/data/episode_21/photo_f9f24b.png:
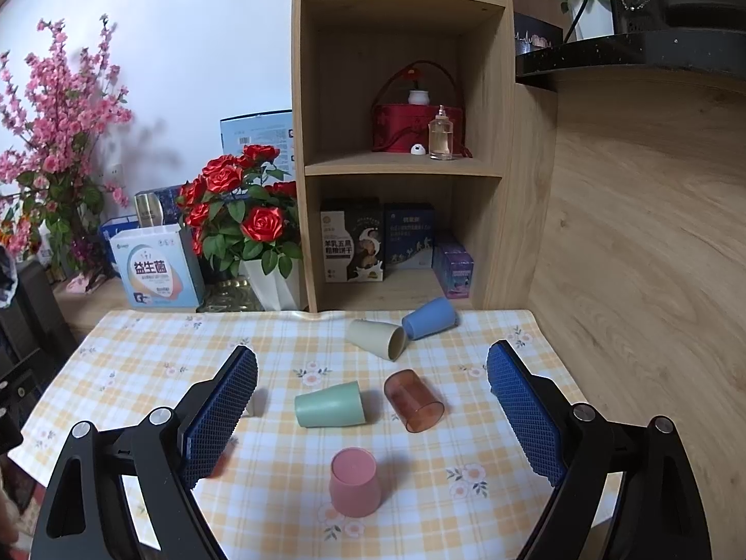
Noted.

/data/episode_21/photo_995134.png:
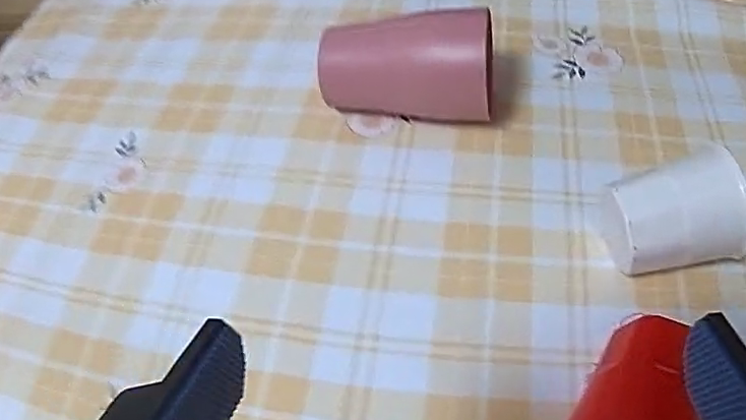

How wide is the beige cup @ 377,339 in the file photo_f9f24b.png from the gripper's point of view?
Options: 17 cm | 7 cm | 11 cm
7 cm
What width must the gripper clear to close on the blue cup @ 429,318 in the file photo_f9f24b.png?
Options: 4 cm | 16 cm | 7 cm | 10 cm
7 cm
